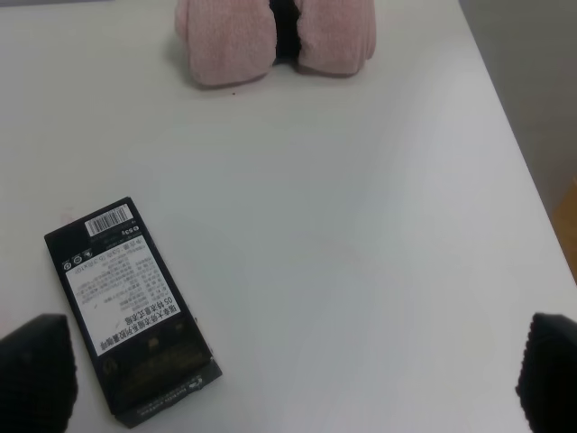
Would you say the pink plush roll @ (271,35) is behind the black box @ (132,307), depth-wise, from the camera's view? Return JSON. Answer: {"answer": true}
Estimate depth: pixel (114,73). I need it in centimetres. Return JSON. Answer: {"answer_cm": 51.2}
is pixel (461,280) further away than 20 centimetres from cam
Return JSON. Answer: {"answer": true}
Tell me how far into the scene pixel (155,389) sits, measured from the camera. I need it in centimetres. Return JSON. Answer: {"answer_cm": 29.0}
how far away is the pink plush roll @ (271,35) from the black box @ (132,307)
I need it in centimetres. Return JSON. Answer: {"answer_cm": 27.5}
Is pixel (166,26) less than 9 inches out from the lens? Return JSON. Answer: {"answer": false}
